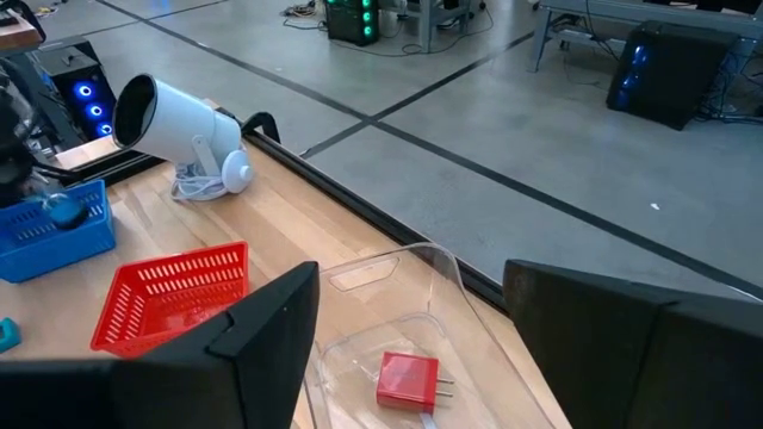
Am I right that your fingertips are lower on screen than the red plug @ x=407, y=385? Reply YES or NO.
NO
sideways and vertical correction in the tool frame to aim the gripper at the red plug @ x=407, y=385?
1.5 centimetres right; 22.8 centimetres down
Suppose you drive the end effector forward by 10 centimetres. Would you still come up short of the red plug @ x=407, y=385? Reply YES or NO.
YES
